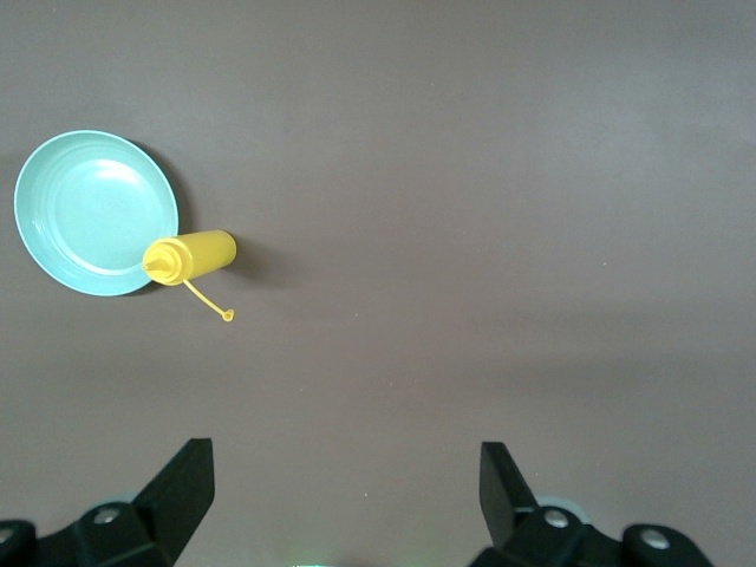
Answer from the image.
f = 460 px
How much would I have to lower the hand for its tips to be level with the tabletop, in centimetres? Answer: around 42.6 cm
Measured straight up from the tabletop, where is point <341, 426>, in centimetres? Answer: around 0.0 cm
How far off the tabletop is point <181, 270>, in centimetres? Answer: around 14.6 cm
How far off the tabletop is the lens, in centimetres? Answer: around 57.6 cm
